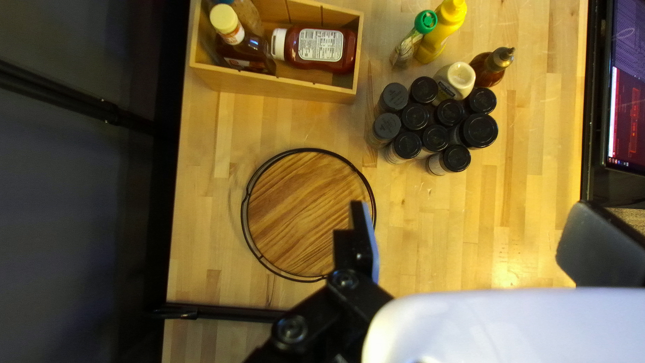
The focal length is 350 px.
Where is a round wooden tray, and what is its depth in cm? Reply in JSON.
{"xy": [303, 187], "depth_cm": 64.8}
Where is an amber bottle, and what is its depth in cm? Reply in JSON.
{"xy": [489, 63], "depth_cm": 53.6}
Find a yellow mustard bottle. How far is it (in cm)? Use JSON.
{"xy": [444, 29], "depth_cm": 55.8}
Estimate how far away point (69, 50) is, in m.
0.609
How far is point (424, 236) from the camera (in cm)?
66.7
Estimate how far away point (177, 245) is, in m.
0.675
